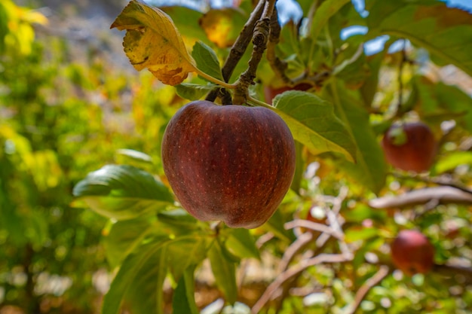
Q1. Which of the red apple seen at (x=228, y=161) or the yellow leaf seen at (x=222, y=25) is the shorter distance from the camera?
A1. the red apple

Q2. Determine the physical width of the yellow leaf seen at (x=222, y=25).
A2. ~32 mm

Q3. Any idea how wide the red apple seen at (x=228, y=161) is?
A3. ~73 mm

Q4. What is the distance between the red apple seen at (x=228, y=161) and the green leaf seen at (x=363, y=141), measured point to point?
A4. ~186 mm

